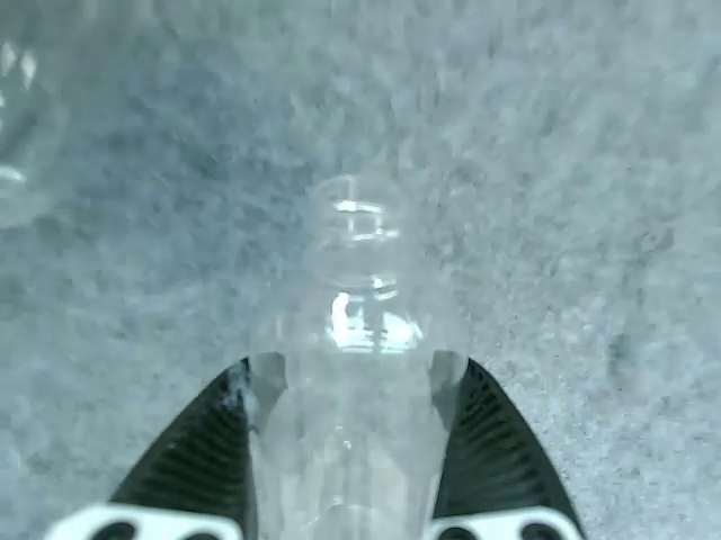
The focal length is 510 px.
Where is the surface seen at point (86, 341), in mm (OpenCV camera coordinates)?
(-89, 22, 157)

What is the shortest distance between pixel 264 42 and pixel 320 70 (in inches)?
0.71

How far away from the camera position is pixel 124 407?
0.163m

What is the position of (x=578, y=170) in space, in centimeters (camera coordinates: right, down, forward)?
(7.0, -3.4, 17.4)

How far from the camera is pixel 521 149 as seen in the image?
0.556 ft

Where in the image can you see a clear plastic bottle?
(355, 293)

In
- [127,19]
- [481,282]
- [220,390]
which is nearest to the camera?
[220,390]

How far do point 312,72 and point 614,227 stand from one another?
4.54 inches

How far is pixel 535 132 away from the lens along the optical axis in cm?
16.9

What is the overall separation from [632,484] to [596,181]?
0.118 meters

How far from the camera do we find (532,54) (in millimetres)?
165

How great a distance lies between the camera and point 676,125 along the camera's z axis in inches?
6.98

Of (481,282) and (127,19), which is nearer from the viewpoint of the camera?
(127,19)

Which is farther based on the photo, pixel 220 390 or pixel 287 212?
pixel 287 212

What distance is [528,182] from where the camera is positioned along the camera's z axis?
0.563ft

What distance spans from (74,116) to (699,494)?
26.0cm

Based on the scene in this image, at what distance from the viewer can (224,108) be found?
15.3 cm

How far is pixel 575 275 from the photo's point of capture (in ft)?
0.590
